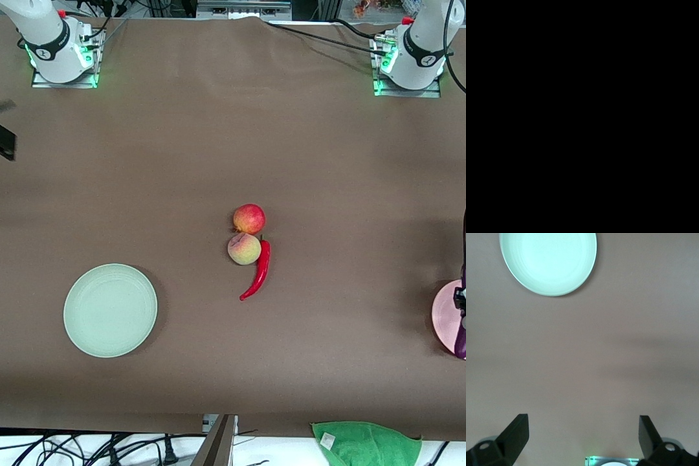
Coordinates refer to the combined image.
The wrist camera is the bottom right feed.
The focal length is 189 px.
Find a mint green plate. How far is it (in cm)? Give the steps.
Position in the image: (548, 260)
Edges: (506, 264), (594, 264)
Span in the image = 594 − 506 = 88 px
Actual span ≈ 21.4 cm
Distance = focal length × actual span / span in the image = 189 × 21.4 / 88 = 46.0 cm
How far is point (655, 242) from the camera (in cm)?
46.8
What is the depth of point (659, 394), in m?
0.59
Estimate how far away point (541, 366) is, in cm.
56.0
